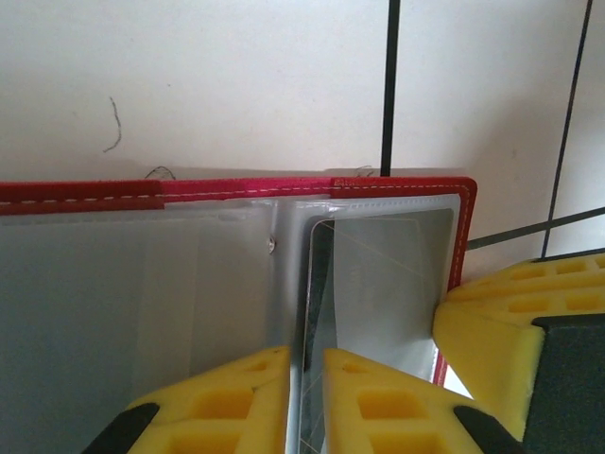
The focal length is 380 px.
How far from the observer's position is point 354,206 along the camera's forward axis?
0.10 m

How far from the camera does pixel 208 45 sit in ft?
0.25

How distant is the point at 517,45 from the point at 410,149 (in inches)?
2.28

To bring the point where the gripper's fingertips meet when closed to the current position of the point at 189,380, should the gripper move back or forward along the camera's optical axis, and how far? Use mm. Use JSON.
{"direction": "back", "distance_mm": 21}

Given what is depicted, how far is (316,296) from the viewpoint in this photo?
0.10m

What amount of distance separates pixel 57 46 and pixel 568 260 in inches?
5.93

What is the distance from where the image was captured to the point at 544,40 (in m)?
0.13

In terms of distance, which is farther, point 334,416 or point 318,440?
point 318,440

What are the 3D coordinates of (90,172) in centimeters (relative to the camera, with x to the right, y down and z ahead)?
(-4.0, -1.1, 7.0)

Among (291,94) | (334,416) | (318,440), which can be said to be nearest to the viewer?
(334,416)

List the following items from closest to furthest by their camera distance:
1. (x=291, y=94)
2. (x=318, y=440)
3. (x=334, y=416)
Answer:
(x=334, y=416), (x=291, y=94), (x=318, y=440)

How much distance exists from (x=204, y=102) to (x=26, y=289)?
0.05m

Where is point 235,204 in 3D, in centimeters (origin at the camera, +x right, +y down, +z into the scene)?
(-1.4, -0.5, 8.3)

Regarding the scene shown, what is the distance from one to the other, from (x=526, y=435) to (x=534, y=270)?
2.18 inches

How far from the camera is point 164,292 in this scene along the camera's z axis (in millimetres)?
79

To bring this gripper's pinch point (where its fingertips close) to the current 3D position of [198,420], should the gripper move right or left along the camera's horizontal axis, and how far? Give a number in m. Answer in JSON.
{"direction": "left", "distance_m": 0.018}

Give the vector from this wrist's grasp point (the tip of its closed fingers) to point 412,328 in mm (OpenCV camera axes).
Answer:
(36, -1, 31)

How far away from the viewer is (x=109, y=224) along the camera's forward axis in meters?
0.07

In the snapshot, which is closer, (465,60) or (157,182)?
(157,182)

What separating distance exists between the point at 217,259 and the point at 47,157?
0.04 m

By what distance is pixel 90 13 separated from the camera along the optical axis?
0.212 feet

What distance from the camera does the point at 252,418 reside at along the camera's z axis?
0.06 m

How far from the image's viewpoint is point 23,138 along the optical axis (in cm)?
6.4

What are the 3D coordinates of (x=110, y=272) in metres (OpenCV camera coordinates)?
(-0.037, 0.009, 0.073)

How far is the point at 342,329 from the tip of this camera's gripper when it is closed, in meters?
0.02

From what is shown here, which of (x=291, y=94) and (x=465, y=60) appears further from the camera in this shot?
(x=465, y=60)
